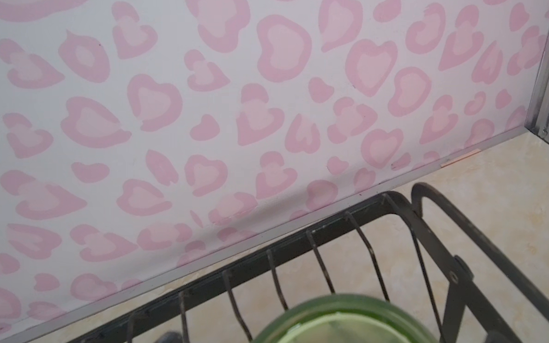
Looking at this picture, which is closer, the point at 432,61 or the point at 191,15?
the point at 191,15

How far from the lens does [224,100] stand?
0.401m

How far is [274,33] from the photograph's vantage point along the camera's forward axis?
36.4 cm

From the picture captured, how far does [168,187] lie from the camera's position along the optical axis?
45.8 cm

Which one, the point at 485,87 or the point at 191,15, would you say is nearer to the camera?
the point at 191,15

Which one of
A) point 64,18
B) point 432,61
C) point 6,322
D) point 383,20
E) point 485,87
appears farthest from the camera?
point 6,322

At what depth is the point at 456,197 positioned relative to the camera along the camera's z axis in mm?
427

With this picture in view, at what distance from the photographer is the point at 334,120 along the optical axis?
0.438m

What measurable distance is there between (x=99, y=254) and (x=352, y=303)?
0.490 meters

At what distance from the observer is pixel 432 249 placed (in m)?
0.143

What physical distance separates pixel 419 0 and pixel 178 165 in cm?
36.8

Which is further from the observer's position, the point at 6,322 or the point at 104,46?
the point at 6,322

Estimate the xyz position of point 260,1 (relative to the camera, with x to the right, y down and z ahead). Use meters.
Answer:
(-0.013, -0.172, 0.344)

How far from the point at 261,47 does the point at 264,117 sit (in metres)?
0.084

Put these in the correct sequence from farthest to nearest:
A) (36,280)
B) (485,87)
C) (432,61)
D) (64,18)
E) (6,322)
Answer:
(6,322), (36,280), (485,87), (432,61), (64,18)

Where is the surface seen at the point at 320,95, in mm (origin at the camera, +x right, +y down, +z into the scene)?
(64, -96, 414)

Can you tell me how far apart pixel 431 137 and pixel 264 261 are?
0.424 meters

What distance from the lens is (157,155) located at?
1.406 feet

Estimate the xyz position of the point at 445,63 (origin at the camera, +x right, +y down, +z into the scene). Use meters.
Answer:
(0.246, -0.146, 0.411)

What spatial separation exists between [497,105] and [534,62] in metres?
0.080

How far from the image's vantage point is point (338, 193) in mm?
518

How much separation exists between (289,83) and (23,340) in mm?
525

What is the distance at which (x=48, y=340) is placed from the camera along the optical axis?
0.509 m
